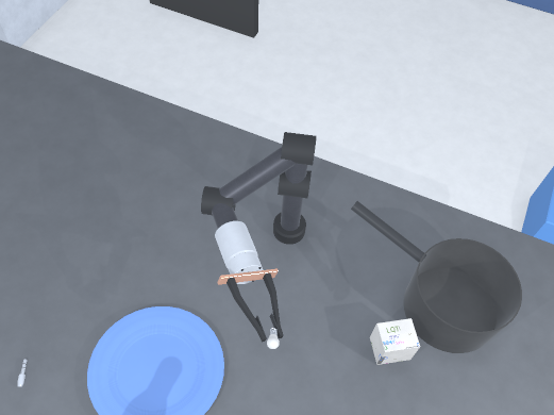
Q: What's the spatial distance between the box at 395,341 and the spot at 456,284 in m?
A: 0.237 m
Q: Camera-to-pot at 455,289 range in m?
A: 1.159 m
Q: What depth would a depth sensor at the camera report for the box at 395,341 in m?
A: 1.015 m
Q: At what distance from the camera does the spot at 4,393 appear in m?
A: 1.005 m
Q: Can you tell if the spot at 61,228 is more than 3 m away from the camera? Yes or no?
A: No
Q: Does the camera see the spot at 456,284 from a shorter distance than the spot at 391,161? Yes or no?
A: Yes
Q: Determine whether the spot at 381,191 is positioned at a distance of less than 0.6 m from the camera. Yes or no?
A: No
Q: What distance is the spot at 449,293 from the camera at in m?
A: 1.154 m
